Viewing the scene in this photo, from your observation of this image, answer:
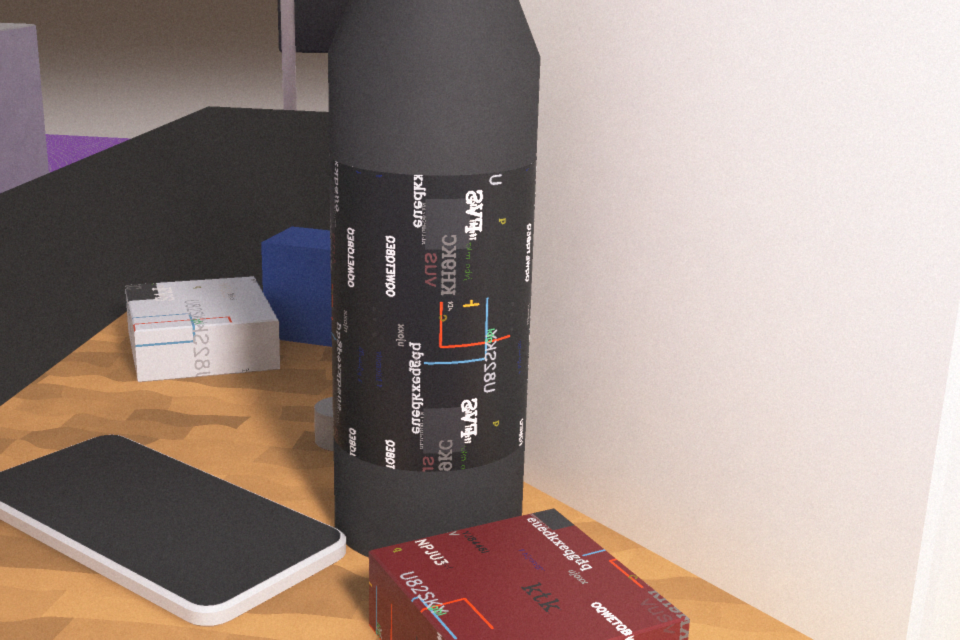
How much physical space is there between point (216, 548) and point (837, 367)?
23.2cm

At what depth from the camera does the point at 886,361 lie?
37.4cm

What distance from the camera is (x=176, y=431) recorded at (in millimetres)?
569

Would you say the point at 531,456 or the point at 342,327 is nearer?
the point at 342,327

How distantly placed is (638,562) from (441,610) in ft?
0.382

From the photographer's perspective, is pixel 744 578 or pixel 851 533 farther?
pixel 744 578

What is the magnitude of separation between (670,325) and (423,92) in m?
0.125

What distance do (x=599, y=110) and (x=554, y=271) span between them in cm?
7.0

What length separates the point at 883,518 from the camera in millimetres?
385

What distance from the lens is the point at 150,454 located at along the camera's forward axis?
52.5 cm

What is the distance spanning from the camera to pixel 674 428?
45.1 cm

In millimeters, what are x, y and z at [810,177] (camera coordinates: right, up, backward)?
(105, 45, -383)

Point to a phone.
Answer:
(166,528)

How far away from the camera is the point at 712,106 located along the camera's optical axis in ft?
1.341

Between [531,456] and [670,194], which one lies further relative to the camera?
[531,456]

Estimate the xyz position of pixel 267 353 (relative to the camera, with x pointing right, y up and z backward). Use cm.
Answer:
(-11.3, -1.8, -64.3)

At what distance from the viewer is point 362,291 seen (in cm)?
43.0

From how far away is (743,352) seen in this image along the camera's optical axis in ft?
1.371
